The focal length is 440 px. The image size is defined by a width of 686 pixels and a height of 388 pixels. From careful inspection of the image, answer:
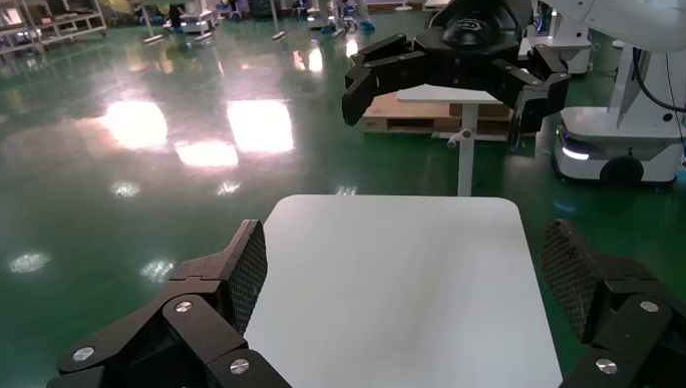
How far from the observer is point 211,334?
0.318 feet

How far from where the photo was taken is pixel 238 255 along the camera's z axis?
0.133 m

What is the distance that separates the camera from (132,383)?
3.85 inches

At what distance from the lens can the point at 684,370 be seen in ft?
0.300

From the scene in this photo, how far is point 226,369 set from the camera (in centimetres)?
8.6
